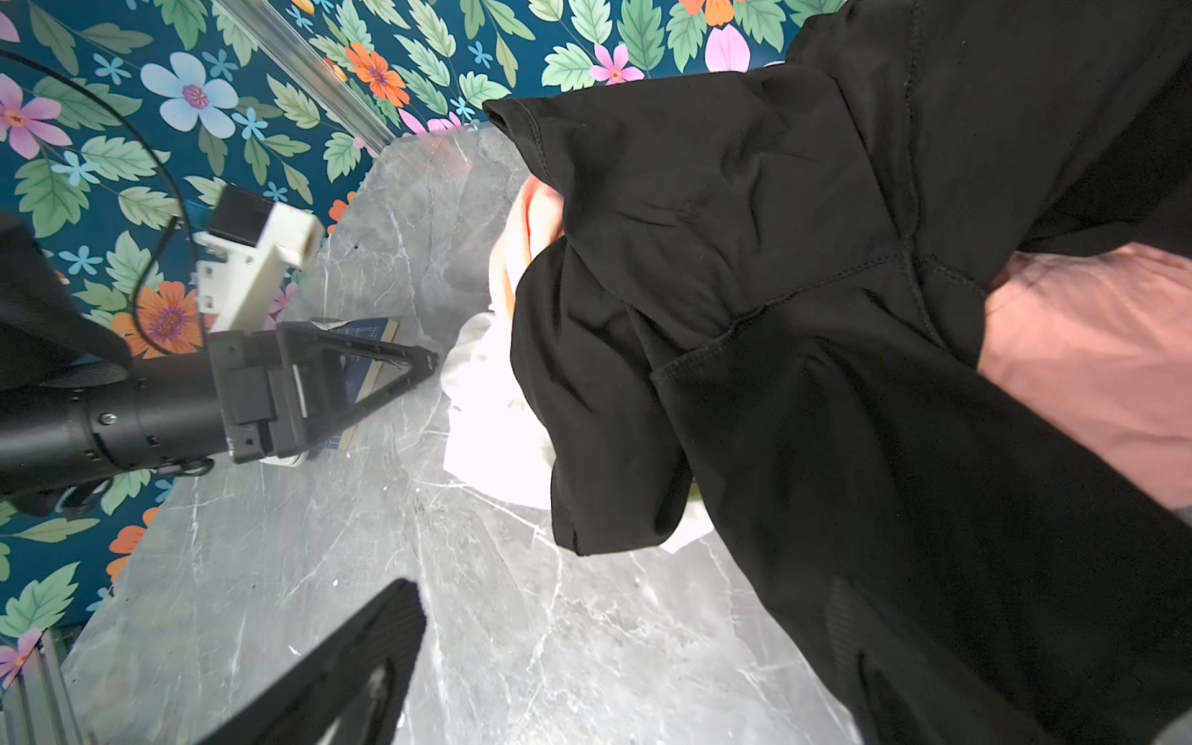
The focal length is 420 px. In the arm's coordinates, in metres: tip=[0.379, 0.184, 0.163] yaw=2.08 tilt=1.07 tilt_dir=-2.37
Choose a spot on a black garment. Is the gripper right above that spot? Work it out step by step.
Black garment: at (801, 210)
Where the gripper would land: (742, 612)
Offset right in the picture ≈ 0.069 m
Offset up in the picture ≈ 0.171 m
Picture right, in the arm's axes = (cos(yaw), sin(yaw)) = (cos(2.08), sin(2.08)) = (-0.487, 0.873)
Picture up, in the arm's axes = (-sin(yaw), cos(yaw)) = (-0.873, -0.487)
Move = offset right × picture right + offset up × picture up = 0.069 × (-0.487, 0.873) + 0.171 × (-0.873, -0.487) = (-0.183, -0.023) m
New position = tip + move = (0.379, 0.184) + (-0.183, -0.023) = (0.196, 0.161) m
Length of the move = √((-0.183)² + (-0.023)²) = 0.184 m
Lined up (within 0.02 m)? 0.184 ≥ 0.02, so no
